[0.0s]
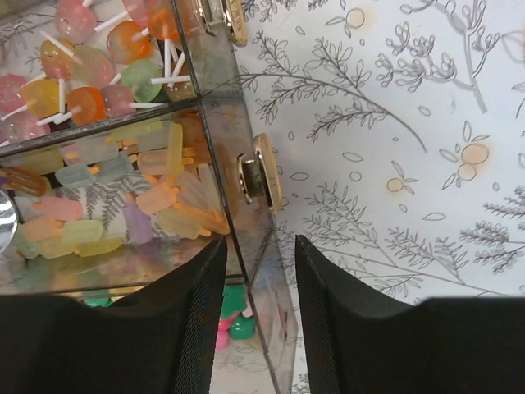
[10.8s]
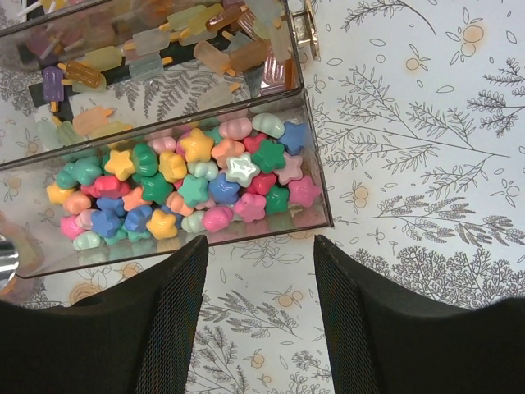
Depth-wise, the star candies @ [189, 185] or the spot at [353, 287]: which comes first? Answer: The spot at [353, 287]
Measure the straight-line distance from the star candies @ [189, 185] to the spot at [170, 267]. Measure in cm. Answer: 13.4 cm
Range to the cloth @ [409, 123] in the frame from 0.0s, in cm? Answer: 17.0 cm
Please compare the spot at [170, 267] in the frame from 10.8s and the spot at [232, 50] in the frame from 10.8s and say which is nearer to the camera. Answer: The spot at [170, 267] in the frame from 10.8s
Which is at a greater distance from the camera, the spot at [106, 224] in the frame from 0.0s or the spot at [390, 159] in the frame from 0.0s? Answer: The spot at [106, 224] in the frame from 0.0s
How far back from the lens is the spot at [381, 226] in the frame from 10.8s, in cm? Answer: 24.6 cm
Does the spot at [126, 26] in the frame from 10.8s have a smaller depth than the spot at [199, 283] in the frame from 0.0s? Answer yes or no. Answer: No
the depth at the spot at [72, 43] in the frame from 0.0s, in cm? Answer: 18.5 cm
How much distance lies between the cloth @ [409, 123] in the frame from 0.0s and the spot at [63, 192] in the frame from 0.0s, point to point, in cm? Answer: 22.8 cm
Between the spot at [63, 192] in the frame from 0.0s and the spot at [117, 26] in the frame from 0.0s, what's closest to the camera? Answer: The spot at [117, 26] in the frame from 0.0s
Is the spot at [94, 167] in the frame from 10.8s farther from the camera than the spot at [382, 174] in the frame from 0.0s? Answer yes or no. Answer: Yes
